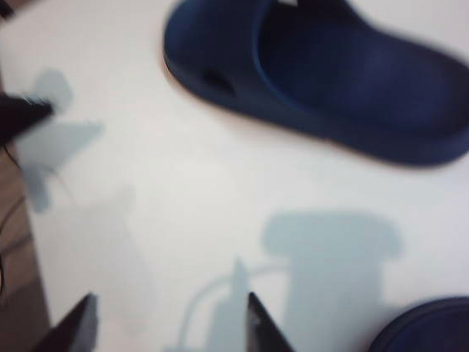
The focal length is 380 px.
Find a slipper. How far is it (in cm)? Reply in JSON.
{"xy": [276, 49], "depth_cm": 30.8}
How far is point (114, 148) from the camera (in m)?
0.350
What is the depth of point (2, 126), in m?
0.279
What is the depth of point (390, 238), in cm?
24.4
